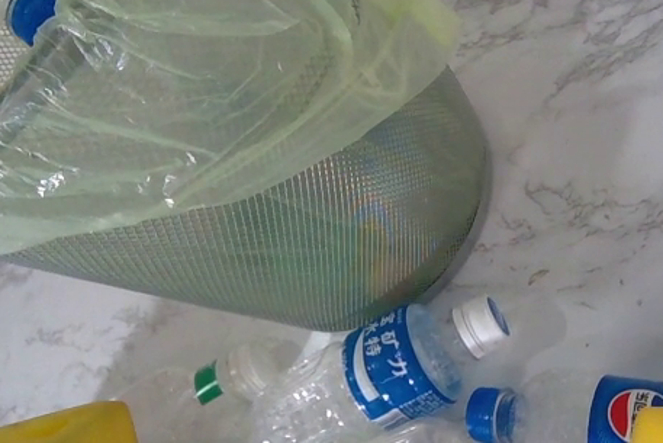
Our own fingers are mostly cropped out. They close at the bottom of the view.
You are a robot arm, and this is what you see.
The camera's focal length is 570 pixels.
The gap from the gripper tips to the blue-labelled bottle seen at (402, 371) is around 8.7 in.
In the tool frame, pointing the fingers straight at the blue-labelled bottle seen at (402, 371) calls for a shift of 0.4 in right and 5.2 in down.
